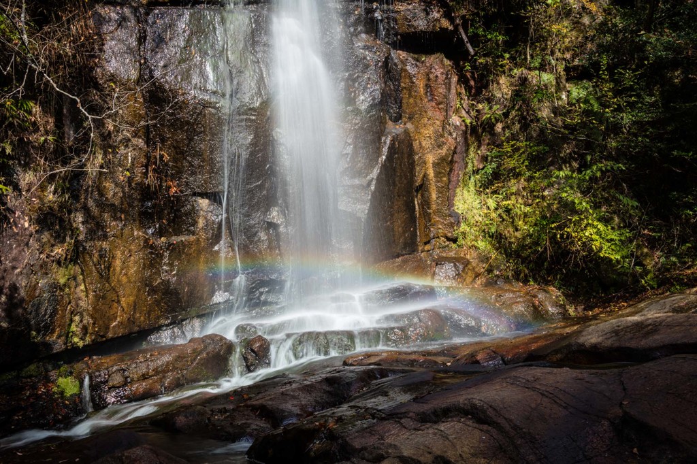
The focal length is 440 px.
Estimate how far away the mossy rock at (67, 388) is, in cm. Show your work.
Opposite edges: (55, 388), (80, 388)
True size ≈ 34.1 cm
Apparent size = 80 - 55 = 25 px
Distance = focal length * true size / apparent size = 440 * 34.1 / 25 = 600.2 cm
